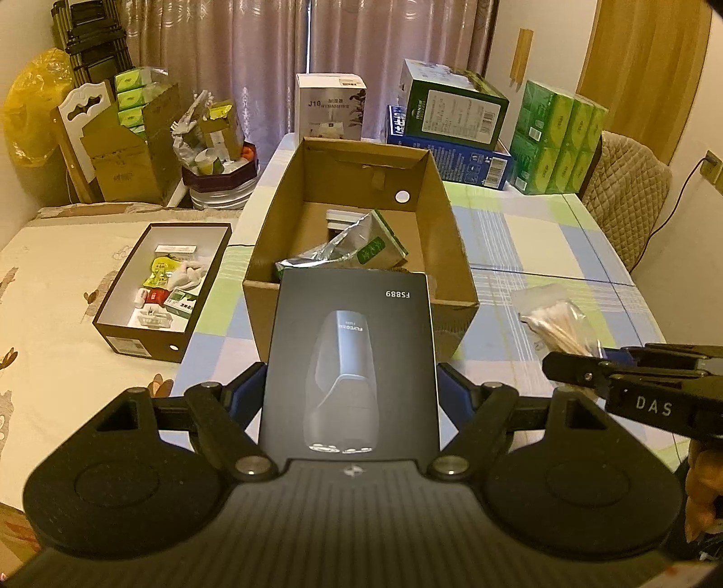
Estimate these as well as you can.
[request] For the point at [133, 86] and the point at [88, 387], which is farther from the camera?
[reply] the point at [133, 86]
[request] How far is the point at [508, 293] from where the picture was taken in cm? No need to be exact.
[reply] about 49 cm
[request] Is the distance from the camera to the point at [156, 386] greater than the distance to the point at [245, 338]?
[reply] yes
